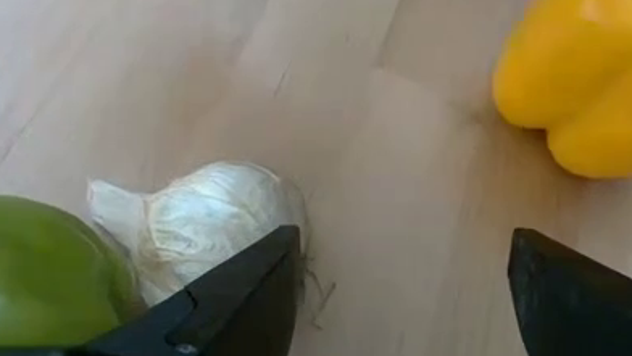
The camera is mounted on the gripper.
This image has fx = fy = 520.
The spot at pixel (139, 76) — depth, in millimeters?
178 millimeters
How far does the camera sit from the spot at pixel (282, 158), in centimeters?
17.7 centimeters
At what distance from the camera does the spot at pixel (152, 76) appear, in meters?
0.179 meters
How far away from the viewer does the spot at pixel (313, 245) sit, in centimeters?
16.8 centimeters
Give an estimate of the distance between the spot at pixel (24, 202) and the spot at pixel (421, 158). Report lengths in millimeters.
124 millimeters
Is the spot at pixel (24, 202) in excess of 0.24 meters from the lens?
no
